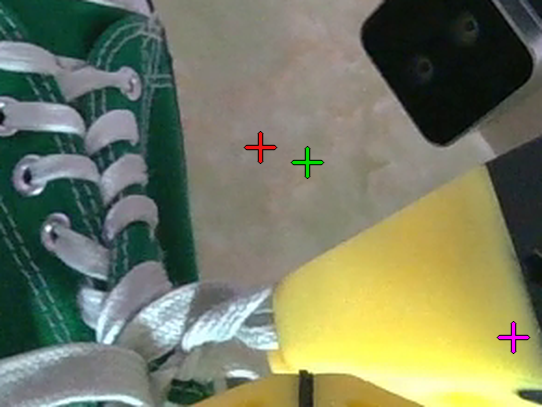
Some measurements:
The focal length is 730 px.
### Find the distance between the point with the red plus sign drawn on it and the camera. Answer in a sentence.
The distance from the camera to the point with the red plus sign drawn on it is 27.7 cm.

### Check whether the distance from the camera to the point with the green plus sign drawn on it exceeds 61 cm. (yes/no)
No

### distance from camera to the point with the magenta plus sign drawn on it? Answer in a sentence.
The scene depth at the point with the magenta plus sign drawn on it is 10.5 cm.

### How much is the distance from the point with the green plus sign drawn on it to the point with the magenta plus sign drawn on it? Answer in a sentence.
The point with the green plus sign drawn on it and the point with the magenta plus sign drawn on it are 18.9 cm apart.

